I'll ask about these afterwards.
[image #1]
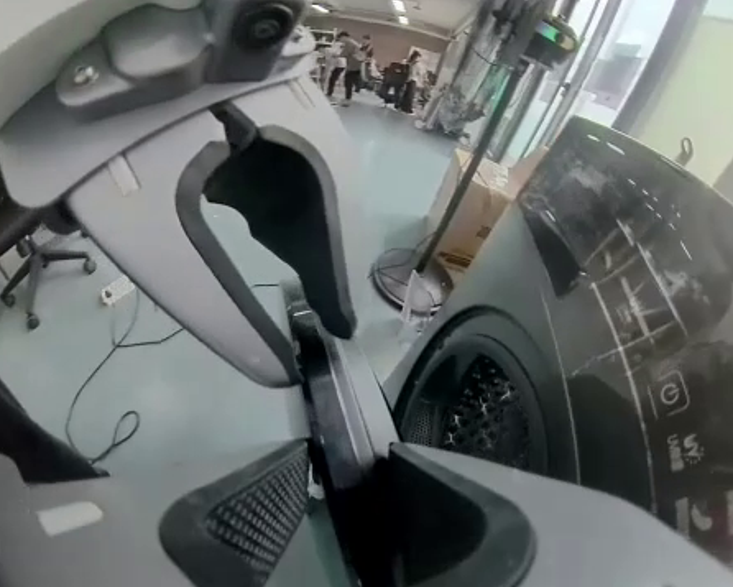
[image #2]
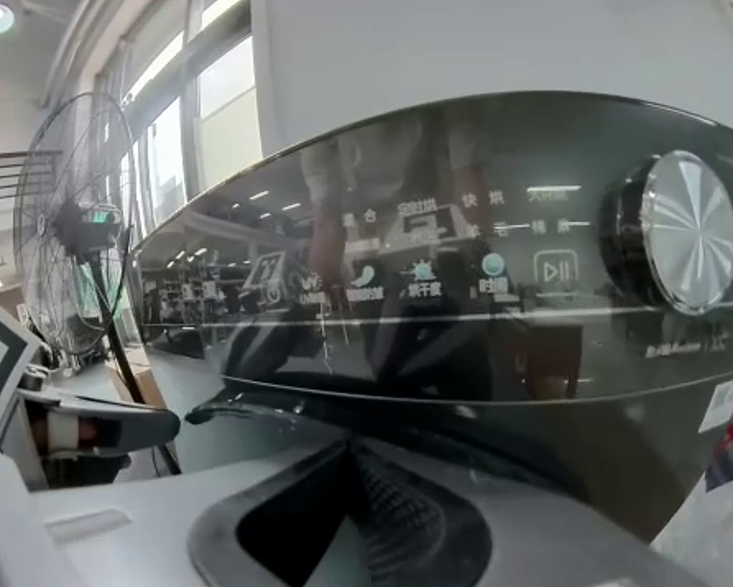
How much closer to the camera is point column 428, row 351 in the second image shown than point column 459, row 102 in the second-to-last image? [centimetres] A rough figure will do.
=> 316 cm
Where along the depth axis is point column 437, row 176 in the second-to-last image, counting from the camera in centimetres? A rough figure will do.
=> 225 cm
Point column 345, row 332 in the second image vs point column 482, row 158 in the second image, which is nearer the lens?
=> point column 482, row 158 in the second image
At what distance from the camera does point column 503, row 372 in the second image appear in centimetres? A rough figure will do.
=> 11 cm
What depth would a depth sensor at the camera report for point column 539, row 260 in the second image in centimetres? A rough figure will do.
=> 9 cm
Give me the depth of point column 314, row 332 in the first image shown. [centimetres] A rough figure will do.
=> 12 cm
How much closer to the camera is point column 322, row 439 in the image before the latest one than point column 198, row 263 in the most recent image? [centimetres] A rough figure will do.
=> 8 cm
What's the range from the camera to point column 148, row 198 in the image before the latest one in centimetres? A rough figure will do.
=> 6 cm
